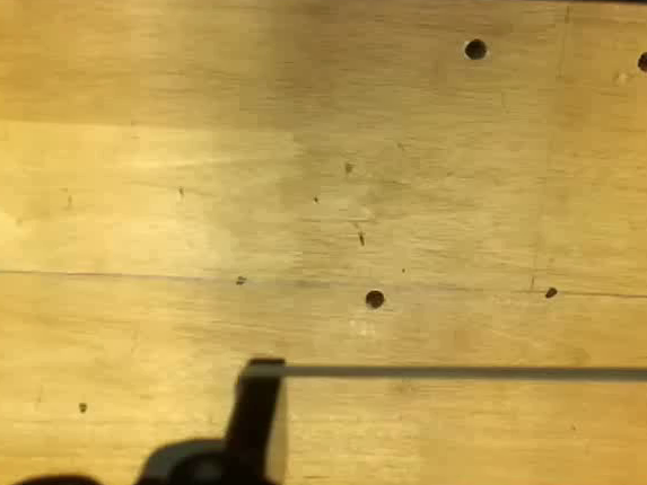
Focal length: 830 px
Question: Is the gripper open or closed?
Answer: Can't tell from this view

Question: How far off is the spot @ 416,371 from whoever took this picture? Reply in plain English.
Answer: The camera is separated from the spot @ 416,371 by 43 cm.

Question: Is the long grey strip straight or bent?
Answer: The visible part of the grey strip is straight.

Question: Work out how far the spot at 483,349 is from the camera's viewpoint. Reply in plain English.
Answer: From where the picture was taken, the spot at 483,349 is about 43 cm away.

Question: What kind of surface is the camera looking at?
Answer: A wooden surface with round holes

Question: Estimate the camera's range to the spot at 512,301. Reply in plain English.
Answer: The image puts the spot at 512,301 at a depth of 42 cm.

